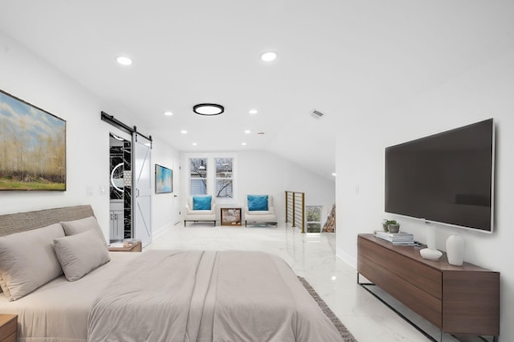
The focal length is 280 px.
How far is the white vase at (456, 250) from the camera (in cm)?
214.1
